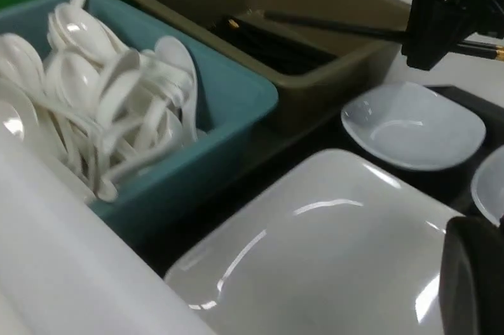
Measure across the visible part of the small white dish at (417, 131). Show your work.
Physical size ≈ 13.0 cm
Edge pixels: (354, 99), (470, 156)
Size in pixels = sqrt((470 - 354)^2 + (156 - 99)^2) = 129 px
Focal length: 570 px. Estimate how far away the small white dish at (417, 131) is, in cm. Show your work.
Depth = focal length * physical size / size in pixels = 570 * 13.0 / 129 = 57.4 cm
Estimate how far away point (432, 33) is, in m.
0.455
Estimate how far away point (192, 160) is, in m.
0.443
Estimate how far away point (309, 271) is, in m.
0.453
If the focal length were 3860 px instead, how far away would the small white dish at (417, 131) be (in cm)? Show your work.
Depth = focal length * physical size / size in pixels = 3860 * 13.0 / 129 = 389.0 cm
